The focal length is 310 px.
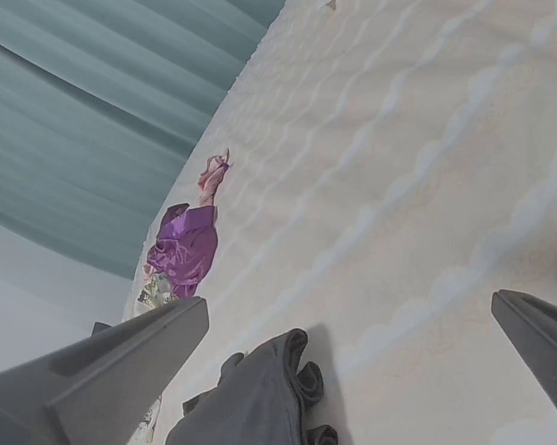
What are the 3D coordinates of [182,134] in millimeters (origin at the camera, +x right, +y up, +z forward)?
(-574, 492, 1787)

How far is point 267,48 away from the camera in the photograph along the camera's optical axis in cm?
83.2

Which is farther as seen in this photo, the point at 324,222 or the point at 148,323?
the point at 324,222

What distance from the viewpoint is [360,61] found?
0.29 metres

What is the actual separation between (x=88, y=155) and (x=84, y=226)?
0.75m

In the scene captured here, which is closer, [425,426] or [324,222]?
[425,426]

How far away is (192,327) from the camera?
10.1 cm

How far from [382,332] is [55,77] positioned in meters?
2.06

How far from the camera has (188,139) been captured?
5.947 feet

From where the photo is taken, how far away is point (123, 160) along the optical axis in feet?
6.29

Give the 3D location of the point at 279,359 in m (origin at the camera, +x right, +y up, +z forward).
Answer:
(-0.002, -0.096, 0.220)

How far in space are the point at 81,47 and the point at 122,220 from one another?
129.1 centimetres

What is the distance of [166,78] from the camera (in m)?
1.53

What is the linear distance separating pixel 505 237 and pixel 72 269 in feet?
10.69

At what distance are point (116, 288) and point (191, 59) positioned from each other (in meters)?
2.24

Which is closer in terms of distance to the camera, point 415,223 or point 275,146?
point 415,223

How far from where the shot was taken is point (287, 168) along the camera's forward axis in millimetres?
369

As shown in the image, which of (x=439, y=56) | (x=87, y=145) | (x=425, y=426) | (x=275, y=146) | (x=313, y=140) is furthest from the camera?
(x=87, y=145)

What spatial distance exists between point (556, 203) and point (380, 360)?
4.88 inches

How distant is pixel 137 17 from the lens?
4.219ft

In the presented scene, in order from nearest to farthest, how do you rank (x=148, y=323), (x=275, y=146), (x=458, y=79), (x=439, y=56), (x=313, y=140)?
(x=148, y=323), (x=458, y=79), (x=439, y=56), (x=313, y=140), (x=275, y=146)

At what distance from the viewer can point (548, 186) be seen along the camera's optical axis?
0.341 feet

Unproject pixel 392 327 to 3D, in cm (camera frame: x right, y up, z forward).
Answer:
(6.1, -6.1, 16.9)
